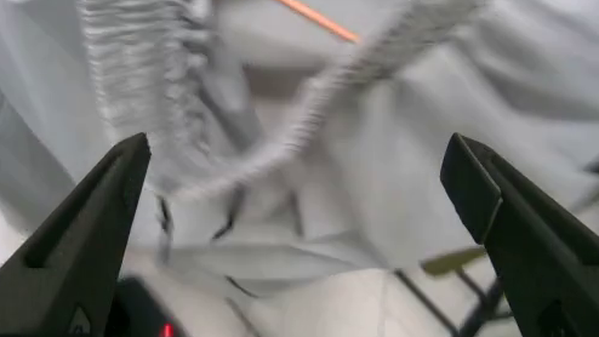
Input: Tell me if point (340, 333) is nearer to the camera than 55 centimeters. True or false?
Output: False
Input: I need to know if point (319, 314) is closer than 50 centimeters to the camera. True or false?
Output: False
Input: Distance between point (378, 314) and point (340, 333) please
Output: 11.9 centimeters
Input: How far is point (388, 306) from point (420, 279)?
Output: 12.5 centimeters
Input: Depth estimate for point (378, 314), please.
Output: 105.4 centimeters
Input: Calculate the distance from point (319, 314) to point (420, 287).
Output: 29.6 centimeters
